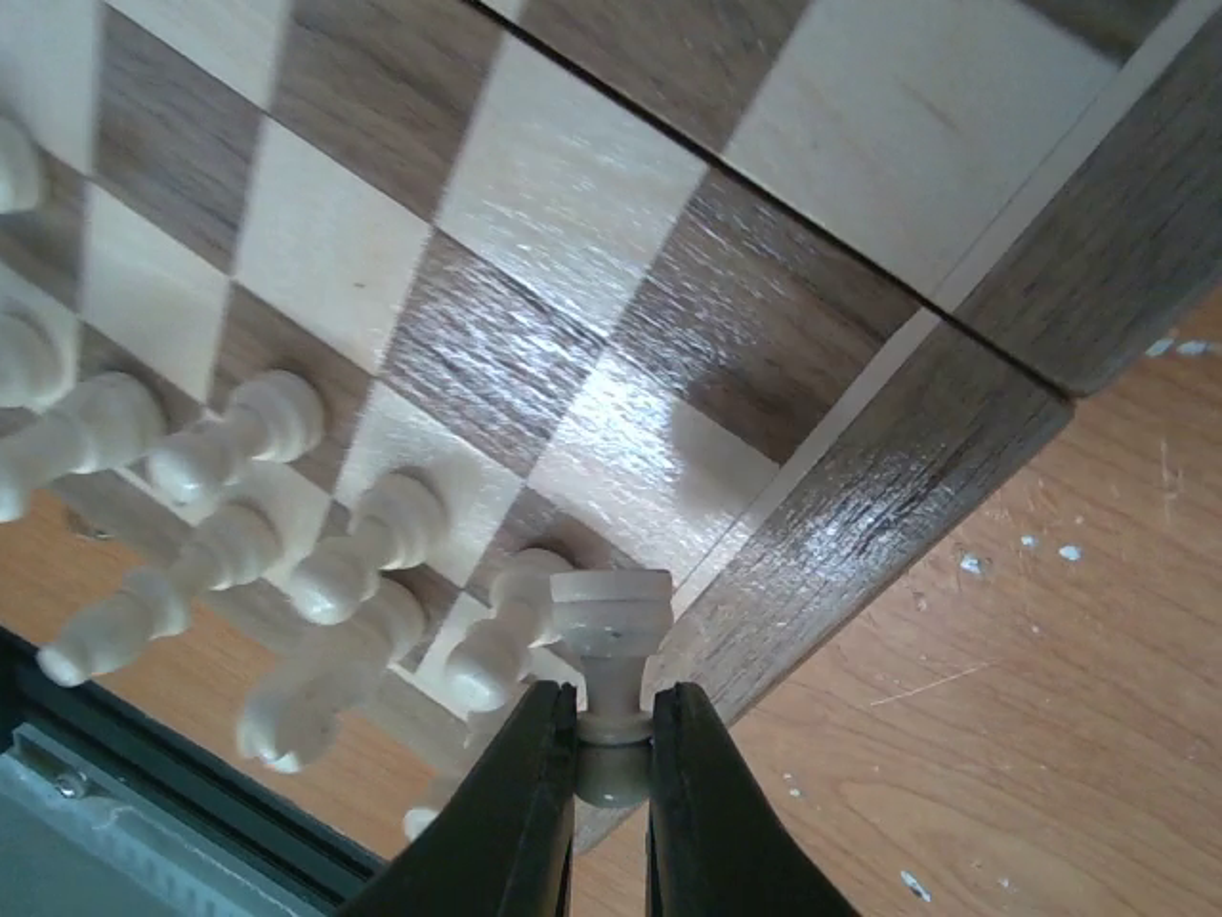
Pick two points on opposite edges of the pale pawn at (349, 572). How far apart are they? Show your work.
Physical size ≈ 2.9 cm
Edge pixels: (304, 618), (431, 491)
Apparent size = √((431 - 304)² + (618 - 491)²) = 180 px
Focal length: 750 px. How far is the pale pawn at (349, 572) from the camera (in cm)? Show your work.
Distance from the camera = focal length × physical size / apparent size = 750 × 2.9 / 180 = 12.1 cm
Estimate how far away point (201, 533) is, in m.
0.15
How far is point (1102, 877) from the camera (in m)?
0.15
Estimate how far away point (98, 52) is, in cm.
11.5
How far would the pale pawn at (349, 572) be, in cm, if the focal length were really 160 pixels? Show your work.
Distance from the camera = focal length × physical size / apparent size = 160 × 2.9 / 180 = 2.6 cm
